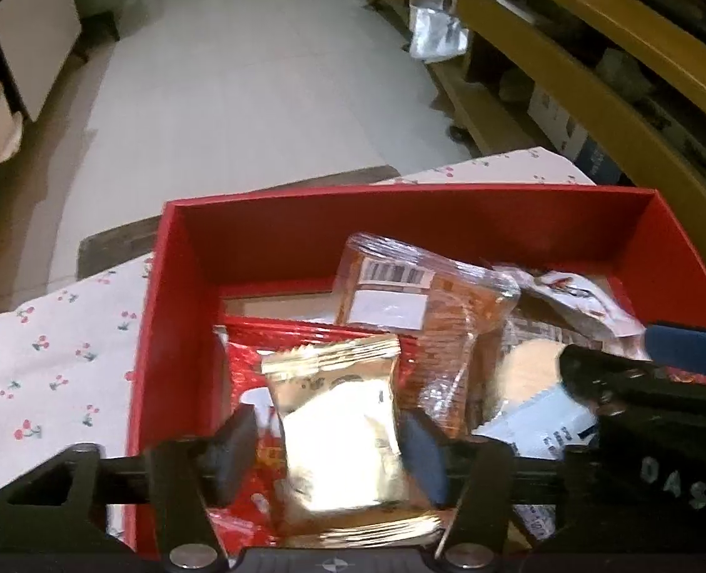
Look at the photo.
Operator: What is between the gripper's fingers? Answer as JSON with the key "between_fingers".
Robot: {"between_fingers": "gold packet"}
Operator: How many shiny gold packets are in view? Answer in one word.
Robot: One
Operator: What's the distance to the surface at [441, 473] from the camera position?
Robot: Close to 3.9 in.
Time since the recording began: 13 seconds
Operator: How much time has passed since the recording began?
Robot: 13 seconds have passed since the recording began.
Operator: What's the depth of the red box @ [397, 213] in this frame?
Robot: Approximately 9.2 in.
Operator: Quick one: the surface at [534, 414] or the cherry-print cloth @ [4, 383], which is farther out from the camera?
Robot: The cherry-print cloth @ [4, 383] is deeper.
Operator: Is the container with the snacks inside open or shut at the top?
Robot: It is open at the top.
